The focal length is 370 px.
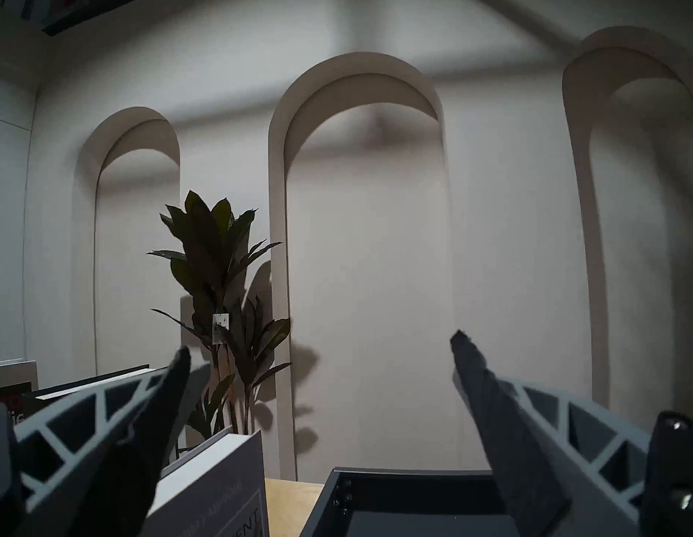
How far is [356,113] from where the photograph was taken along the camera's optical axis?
1780 millimetres

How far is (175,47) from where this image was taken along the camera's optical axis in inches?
71.95

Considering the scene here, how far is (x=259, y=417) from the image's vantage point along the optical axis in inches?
62.53

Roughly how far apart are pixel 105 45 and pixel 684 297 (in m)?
3.40

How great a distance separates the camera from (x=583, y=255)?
4.393ft

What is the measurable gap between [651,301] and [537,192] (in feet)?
2.38

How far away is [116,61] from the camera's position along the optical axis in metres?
1.92

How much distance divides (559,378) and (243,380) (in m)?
1.28

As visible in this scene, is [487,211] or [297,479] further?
[297,479]

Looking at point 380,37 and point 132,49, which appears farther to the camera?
point 132,49

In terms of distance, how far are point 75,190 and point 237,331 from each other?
1.41 meters

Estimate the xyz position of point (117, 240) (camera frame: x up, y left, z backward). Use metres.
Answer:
(0.168, 1.372, -2.042)

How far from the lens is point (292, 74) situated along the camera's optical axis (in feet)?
5.43

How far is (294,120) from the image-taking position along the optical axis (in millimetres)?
1851

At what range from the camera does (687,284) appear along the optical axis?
1399 millimetres

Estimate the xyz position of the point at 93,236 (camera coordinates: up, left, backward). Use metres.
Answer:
(0.199, 1.566, -2.074)

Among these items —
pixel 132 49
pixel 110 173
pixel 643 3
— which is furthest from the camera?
pixel 110 173

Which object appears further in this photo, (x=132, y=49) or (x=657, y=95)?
(x=132, y=49)

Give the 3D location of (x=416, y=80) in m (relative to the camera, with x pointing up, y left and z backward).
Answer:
(0.863, -0.325, -1.621)

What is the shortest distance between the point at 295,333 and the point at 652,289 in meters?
1.64

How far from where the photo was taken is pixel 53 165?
1957 mm

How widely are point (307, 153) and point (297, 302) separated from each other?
753 millimetres

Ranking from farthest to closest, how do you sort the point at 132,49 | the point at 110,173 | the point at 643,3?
the point at 110,173 → the point at 132,49 → the point at 643,3
